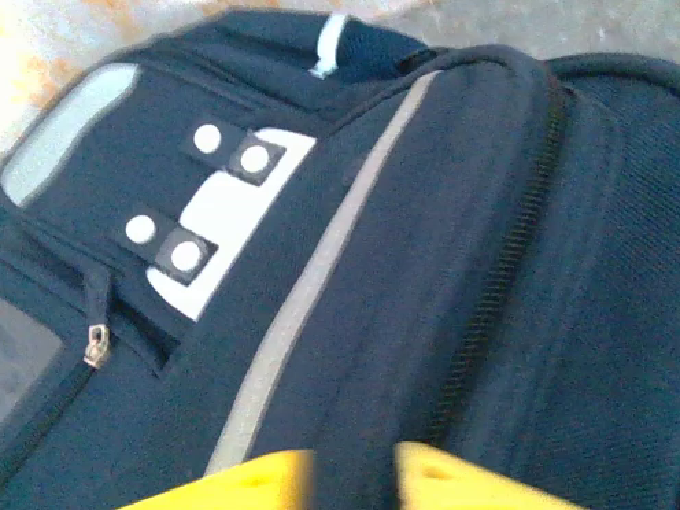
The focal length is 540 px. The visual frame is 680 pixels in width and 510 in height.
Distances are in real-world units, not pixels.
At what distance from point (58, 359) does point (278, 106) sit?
170mm

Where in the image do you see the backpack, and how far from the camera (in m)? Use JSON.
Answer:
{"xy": [483, 247], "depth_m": 0.111}

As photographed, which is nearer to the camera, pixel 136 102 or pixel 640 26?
pixel 136 102

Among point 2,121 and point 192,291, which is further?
point 2,121

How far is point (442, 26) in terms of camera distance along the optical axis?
1.291 ft

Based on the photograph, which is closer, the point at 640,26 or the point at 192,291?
the point at 192,291

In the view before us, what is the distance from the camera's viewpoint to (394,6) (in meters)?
0.409

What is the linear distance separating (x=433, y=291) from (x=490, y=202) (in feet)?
0.077

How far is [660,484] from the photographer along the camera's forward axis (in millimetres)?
101

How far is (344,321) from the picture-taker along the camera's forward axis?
0.385 feet

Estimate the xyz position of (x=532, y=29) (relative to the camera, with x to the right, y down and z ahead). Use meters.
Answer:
(0.134, -0.156, 0.378)

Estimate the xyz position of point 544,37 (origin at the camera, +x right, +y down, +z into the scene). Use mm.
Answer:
(140, -148, 373)

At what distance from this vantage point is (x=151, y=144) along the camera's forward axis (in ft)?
0.966

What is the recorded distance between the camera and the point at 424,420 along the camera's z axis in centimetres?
9.6

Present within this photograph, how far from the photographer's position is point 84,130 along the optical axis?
1.007ft

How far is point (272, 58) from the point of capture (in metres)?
0.323

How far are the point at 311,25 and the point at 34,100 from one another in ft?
0.709

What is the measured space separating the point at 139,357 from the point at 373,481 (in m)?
0.186
